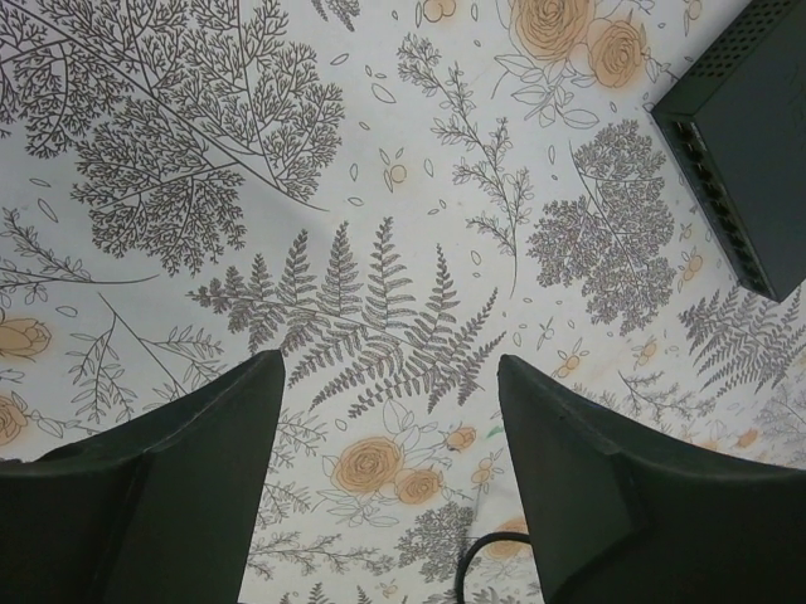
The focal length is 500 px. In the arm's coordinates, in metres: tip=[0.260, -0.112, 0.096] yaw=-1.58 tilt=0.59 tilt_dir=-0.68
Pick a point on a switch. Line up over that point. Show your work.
Switch: pixel (743, 139)
Where the gripper would land: (320, 278)
Offset right in the image ≈ 0.201 m
Offset up in the image ≈ 0.055 m
Image right, in the arm's axes = (cos(yaw), sin(yaw)) = (cos(-1.58), sin(-1.58)) = (-0.009, -1.000)
Image up, in the arm's axes = (-sin(yaw), cos(yaw)) = (1.000, -0.009)
Move = offset right · image right + offset up · image up = 0.201 · (-0.009, -1.000) + 0.055 · (1.000, -0.009) = (0.053, -0.201) m
Goal = tip + move = (0.260, -0.112) + (0.053, -0.201) = (0.313, -0.313) m
Distance to move = √(0.053² + (-0.201)²) = 0.208 m
Lined up before moving (within 0.02 m)? 0.208 ≥ 0.02, so no
